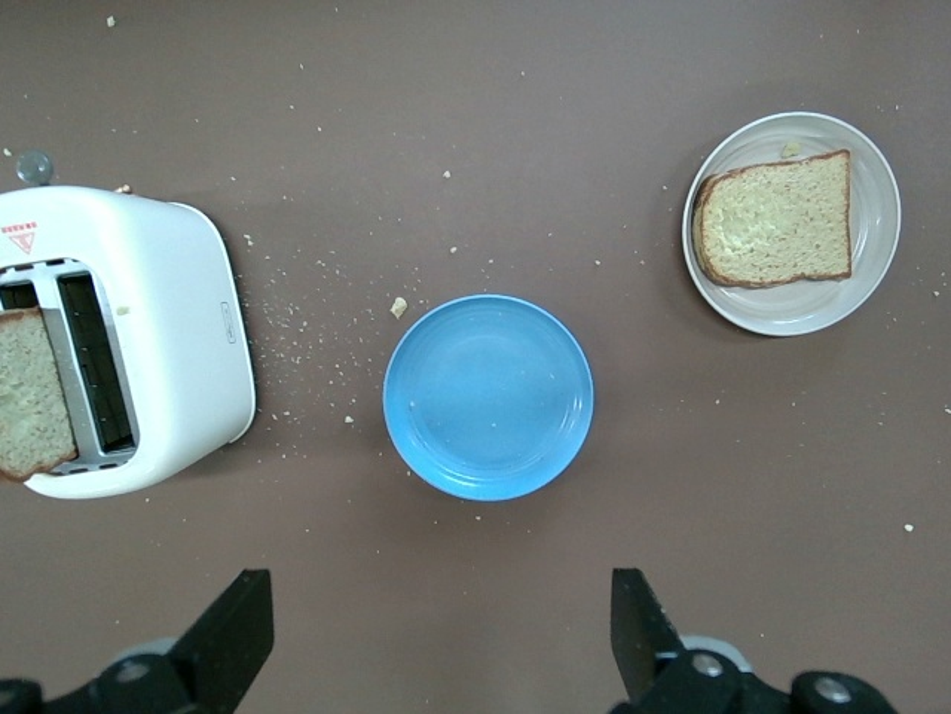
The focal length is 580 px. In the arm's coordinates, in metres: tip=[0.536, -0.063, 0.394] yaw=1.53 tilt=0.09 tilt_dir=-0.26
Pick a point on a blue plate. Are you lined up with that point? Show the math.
Blue plate: at (486, 386)
Where the gripper would land: (477, 356)
Offset right in the image: about 0.007 m
Offset up in the image: about -0.030 m
Image right, in the arm's axes = (cos(yaw), sin(yaw)) = (cos(1.53), sin(1.53)) = (0.041, 0.999)
Image up, in the arm's axes = (-sin(yaw), cos(yaw)) = (-0.999, 0.041)
Move = offset right * image right + offset up * image up = 0.007 * (0.041, 0.999) + (-0.030) * (-0.999, 0.041) = (0.030, 0.006) m
Goal = tip + move = (0.536, -0.063) + (0.030, 0.006) = (0.566, -0.057) m
Length of the move = sqrt(0.030^2 + 0.006^2) = 0.031 m
Lined up (within 0.02 m)? 0.031 >= 0.02, so no
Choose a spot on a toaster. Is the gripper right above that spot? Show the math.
Toaster: at (127, 275)
Where the gripper would land: (477, 356)
Offset right in the image: about -0.236 m
Offset up in the image: about 0.084 m
Image right, in the arm's axes = (cos(yaw), sin(yaw)) = (cos(1.53), sin(1.53)) = (0.041, 0.999)
Image up, in the arm's axes = (-sin(yaw), cos(yaw)) = (-0.999, 0.041)
Move = offset right * image right + offset up * image up = -0.236 * (0.041, 0.999) + 0.084 * (-0.999, 0.041) = (-0.094, -0.232) m
Goal = tip + move = (0.536, -0.063) + (-0.094, -0.232) = (0.442, -0.295) m
Length of the move = sqrt((-0.094)^2 + (-0.232)^2) = 0.250 m
Lined up (within 0.02 m)? 0.250 >= 0.02, so no
